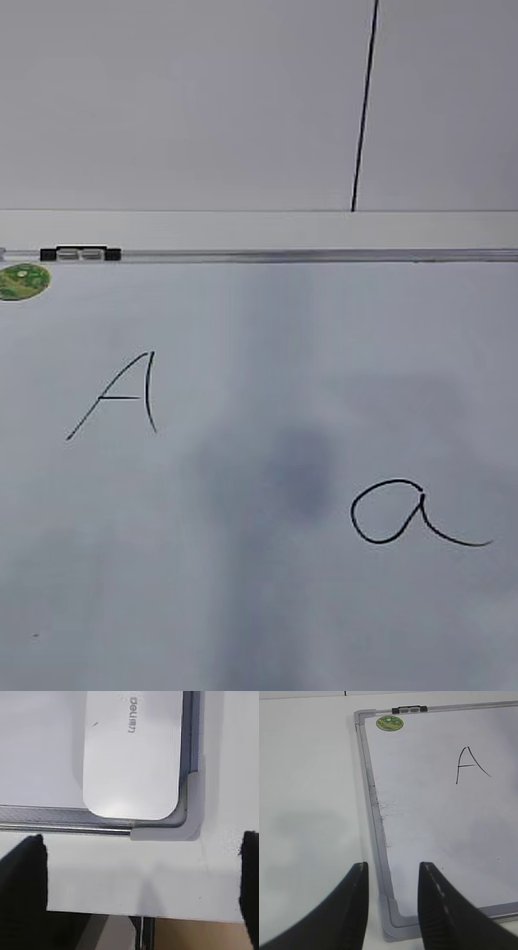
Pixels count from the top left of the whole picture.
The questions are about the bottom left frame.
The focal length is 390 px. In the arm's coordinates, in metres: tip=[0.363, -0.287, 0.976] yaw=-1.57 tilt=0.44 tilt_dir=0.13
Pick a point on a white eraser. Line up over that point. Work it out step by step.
White eraser: pixel (134, 719)
Spot straight below the gripper: (150, 818)
Error right in the image: about -0.011 m
Error up in the image: about 0.063 m
Image right, in the arm's axes = (cos(yaw), sin(yaw)) = (cos(-1.57), sin(-1.57)) = (0.001, -1.000)
Image up, in the arm's axes = (-sin(yaw), cos(yaw)) = (1.000, 0.001)
Move = error right * image right + error up * image up = -0.011 * (0.001, -1.000) + 0.063 * (1.000, 0.001) = (0.063, 0.011) m
New position = tip + move = (0.363, -0.287) + (0.063, 0.011) = (0.426, -0.276) m
Distance to move = sqrt(0.063^2 + 0.011^2) = 0.064 m
Lined up before moving (within 0.02 m)? 0.064 >= 0.02, so no
